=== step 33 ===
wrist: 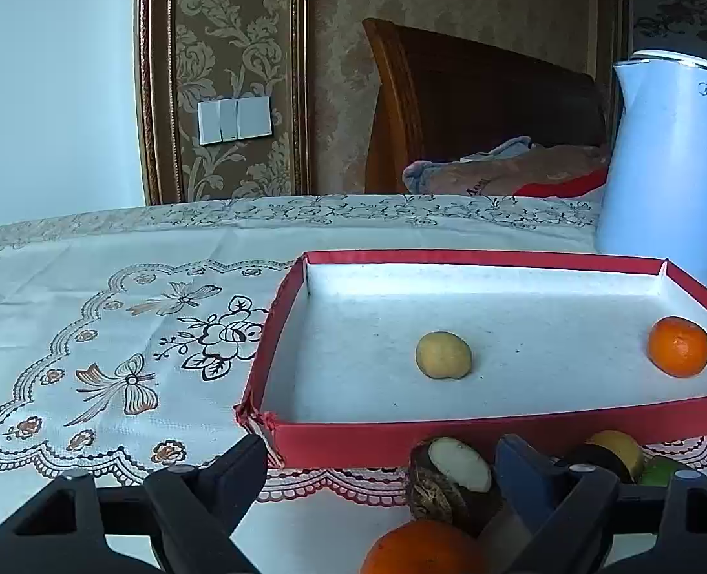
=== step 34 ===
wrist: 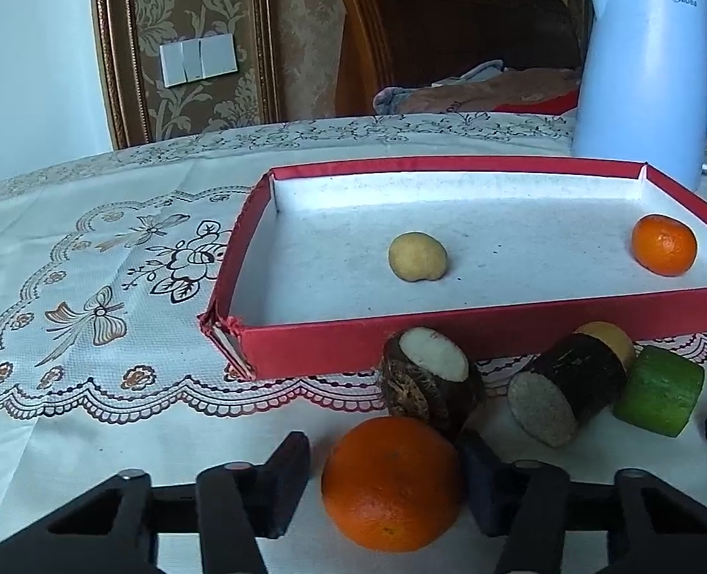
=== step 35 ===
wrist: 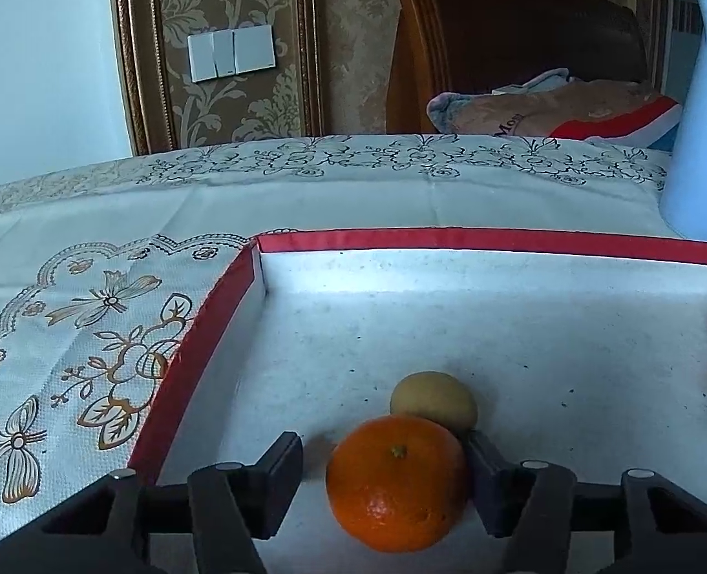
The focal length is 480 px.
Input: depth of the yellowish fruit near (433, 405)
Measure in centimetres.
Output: 15.8 centimetres, roughly.
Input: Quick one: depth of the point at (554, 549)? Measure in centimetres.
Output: 6.4 centimetres.
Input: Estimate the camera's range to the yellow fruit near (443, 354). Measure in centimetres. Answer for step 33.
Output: Somewhere near 25.9 centimetres.
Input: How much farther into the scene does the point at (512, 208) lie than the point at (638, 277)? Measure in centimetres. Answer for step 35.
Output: 10.7 centimetres farther.
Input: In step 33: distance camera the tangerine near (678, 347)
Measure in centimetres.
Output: Roughly 24.9 centimetres from the viewpoint.
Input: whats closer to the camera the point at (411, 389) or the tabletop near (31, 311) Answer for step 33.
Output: Should be the point at (411, 389).
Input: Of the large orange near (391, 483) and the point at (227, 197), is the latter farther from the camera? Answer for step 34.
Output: Yes.
